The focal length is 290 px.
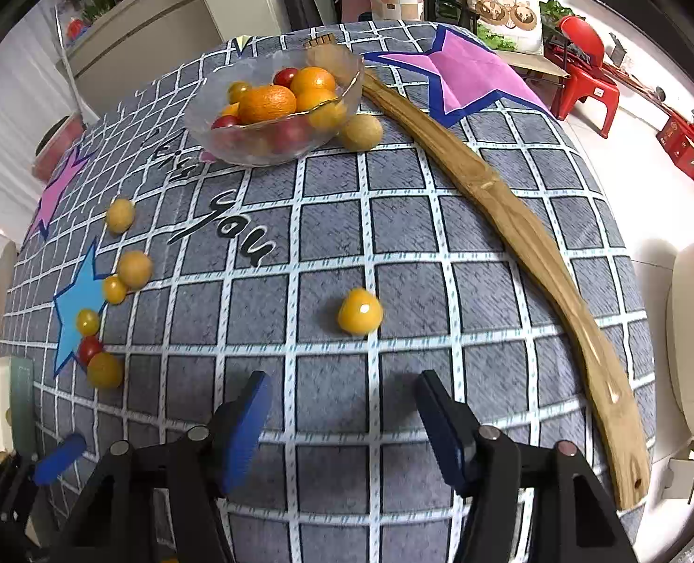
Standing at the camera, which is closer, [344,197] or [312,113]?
[312,113]

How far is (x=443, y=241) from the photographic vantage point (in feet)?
0.48

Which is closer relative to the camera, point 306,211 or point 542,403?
point 542,403

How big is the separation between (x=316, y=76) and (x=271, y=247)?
0.13 metres

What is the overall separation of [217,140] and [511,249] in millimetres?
177

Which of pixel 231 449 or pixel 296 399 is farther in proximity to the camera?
pixel 296 399

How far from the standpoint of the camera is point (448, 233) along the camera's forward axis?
0.484 ft

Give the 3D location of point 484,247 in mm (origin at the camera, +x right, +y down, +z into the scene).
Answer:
(74, -19, 142)

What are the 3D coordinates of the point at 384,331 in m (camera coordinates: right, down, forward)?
(0.017, 0.023, 0.133)

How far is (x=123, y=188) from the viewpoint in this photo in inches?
8.30

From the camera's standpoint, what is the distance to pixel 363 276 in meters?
0.14

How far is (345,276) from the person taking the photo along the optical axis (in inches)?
5.71

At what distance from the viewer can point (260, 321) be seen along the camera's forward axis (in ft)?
0.46

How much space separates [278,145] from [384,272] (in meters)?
0.10

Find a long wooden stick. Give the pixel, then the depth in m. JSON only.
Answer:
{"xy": [514, 246], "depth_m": 0.132}

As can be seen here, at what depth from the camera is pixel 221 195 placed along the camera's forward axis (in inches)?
7.01

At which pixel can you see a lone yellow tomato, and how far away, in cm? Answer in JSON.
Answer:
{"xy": [359, 310], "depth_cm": 12.3}

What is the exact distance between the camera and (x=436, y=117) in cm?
18.4

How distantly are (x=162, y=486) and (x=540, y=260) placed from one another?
0.18m
